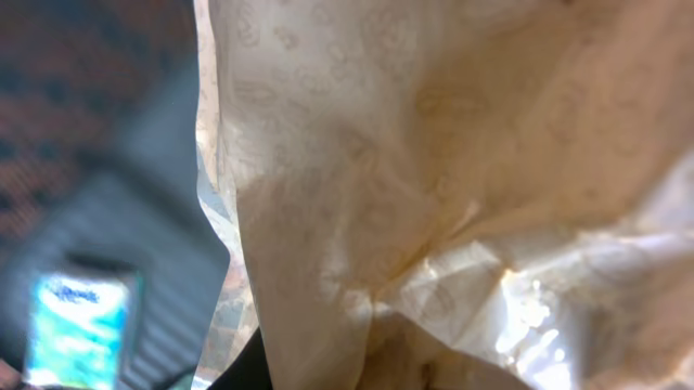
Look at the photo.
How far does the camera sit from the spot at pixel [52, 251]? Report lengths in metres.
It's 0.232 m away.
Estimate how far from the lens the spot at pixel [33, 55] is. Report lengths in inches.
Estimated at 8.3 in.
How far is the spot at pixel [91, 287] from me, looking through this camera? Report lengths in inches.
Somewhere near 8.4 in.
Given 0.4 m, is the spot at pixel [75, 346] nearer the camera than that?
yes
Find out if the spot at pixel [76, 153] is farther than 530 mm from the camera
no
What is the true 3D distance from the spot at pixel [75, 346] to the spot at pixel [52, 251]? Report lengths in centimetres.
Somewhere around 6.4 cm.
